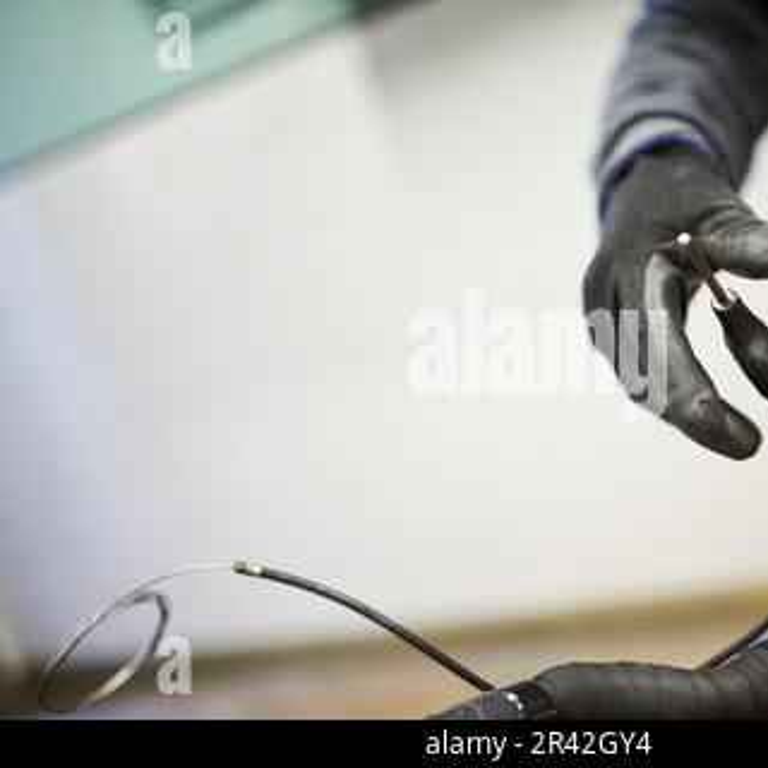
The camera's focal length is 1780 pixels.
depth of the black work glove
Use mm.
1062 millimeters

